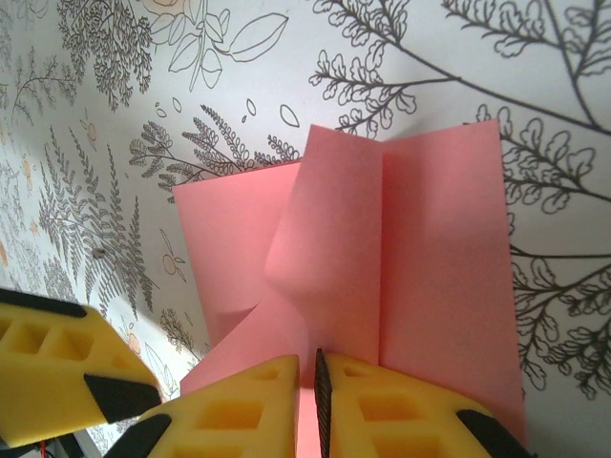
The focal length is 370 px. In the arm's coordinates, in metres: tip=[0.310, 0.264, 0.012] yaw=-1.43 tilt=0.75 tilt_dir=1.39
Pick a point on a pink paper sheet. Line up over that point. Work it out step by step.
Pink paper sheet: at (287, 239)
Going straight down, the gripper lands at: (313, 370)
Error right in the picture ≈ -0.004 m
Error up in the picture ≈ 0.034 m
Picture right, in the arm's axes = (cos(yaw), sin(yaw)) = (cos(-1.43), sin(-1.43)) = (0.140, -0.990)
Picture up, in the arm's axes = (-sin(yaw), cos(yaw)) = (0.990, 0.140)
Move = error right · picture right + error up · picture up = -0.004 · (0.140, -0.990) + 0.034 · (0.990, 0.140) = (0.033, 0.009) m
New position = tip + move = (0.310, 0.264) + (0.033, 0.009) = (0.343, 0.273) m
Length of the move = √(0.033² + 0.009²) = 0.034 m
Lined up before the move (within 0.02 m)? 0.034 ≥ 0.02, so no
